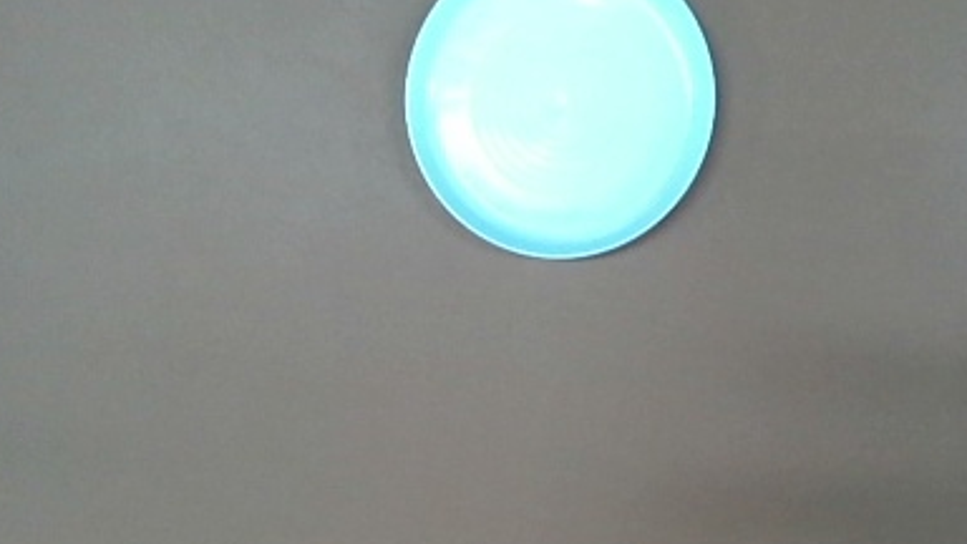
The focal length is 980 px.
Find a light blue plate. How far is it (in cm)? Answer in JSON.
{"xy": [557, 84], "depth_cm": 59.2}
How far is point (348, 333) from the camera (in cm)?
63.1
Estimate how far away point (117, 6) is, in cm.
60.5
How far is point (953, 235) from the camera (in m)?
0.600
